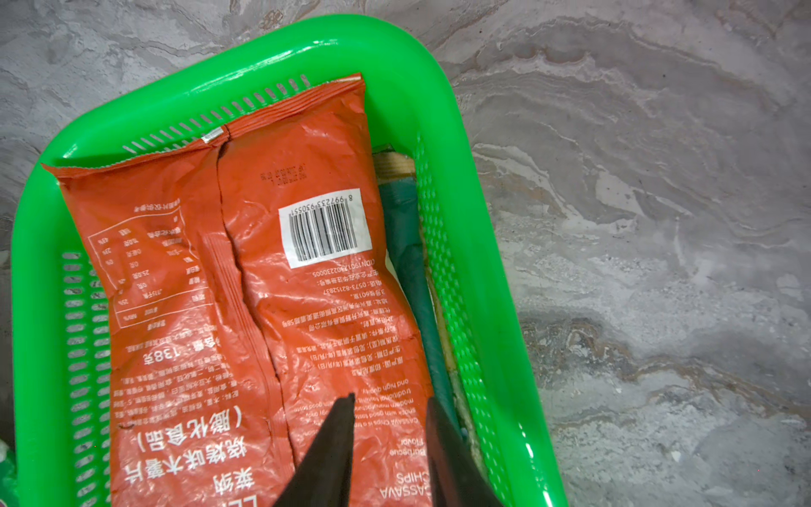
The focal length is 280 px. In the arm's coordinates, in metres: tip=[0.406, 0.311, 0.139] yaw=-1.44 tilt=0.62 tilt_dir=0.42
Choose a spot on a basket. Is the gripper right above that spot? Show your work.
Basket: at (263, 52)
Going straight down, the gripper lands at: (414, 363)
Offset right in the picture ≈ -0.074 m
Offset up in the picture ≈ 0.153 m
Picture right, in the arm's axes = (cos(yaw), sin(yaw)) = (cos(-1.44), sin(-1.44)) = (0.130, -0.991)
Picture up, in the arm's axes = (-sin(yaw), cos(yaw)) = (0.991, 0.130)
Move = offset right * picture right + offset up * picture up = -0.074 * (0.130, -0.991) + 0.153 * (0.991, 0.130) = (0.142, 0.093) m
Target = tip + move = (0.406, 0.311) + (0.142, 0.093) = (0.548, 0.404) m
Distance to move = sqrt(0.142^2 + 0.093^2) = 0.170 m
Lined up (within 0.02 m)? 0.170 >= 0.02, so no
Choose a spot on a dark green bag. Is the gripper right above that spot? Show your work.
Dark green bag: at (408, 246)
Going straight down, the gripper lands at: (414, 363)
Offset right in the picture ≈ -0.005 m
Offset up in the picture ≈ 0.063 m
Picture right, in the arm's axes = (cos(yaw), sin(yaw)) = (cos(-1.44), sin(-1.44)) = (0.130, -0.991)
Picture up, in the arm's axes = (-sin(yaw), cos(yaw)) = (0.991, 0.130)
Move = offset right * picture right + offset up * picture up = -0.005 * (0.130, -0.991) + 0.063 * (0.991, 0.130) = (0.062, 0.013) m
Target = tip + move = (0.406, 0.311) + (0.062, 0.013) = (0.468, 0.324) m
Distance to move = sqrt(0.062^2 + 0.013^2) = 0.063 m
Lined up (within 0.02 m)? 0.063 >= 0.02, so no
